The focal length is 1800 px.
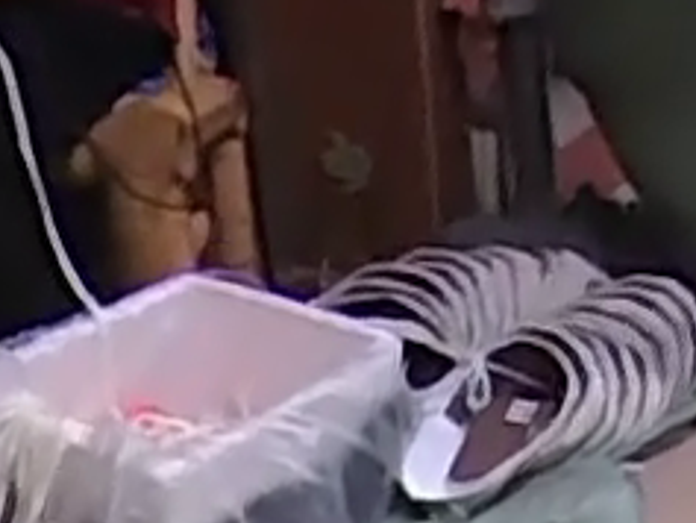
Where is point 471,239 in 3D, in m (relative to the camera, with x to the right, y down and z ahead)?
(0.138, -0.024, 2.015)

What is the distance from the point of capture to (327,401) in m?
1.504

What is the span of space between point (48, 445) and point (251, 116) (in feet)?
2.320

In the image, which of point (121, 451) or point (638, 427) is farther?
point (638, 427)

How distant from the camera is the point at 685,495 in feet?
5.573

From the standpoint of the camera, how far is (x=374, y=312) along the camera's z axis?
1.872 meters

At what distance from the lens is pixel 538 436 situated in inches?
65.19

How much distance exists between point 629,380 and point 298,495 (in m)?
0.431

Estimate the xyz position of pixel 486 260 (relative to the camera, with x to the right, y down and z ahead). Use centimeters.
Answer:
(14.9, -0.1, 194.1)

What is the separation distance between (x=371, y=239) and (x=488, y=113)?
23.1 cm

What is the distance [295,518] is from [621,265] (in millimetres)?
589

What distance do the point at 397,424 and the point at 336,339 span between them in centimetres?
10.5

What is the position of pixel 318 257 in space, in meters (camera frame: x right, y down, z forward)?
(-0.036, -0.005, 2.233)

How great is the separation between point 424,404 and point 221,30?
581mm

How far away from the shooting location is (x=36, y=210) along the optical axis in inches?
61.98

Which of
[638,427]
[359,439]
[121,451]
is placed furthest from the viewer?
[638,427]

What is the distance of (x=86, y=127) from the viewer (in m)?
1.652

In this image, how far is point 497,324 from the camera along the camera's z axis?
186.1cm

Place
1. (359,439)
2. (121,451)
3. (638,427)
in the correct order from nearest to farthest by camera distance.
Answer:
(121,451)
(359,439)
(638,427)

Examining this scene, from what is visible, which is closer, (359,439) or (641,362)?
(359,439)

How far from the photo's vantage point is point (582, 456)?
1.631 metres

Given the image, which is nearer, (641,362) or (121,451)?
(121,451)

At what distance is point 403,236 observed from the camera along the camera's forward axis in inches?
91.70
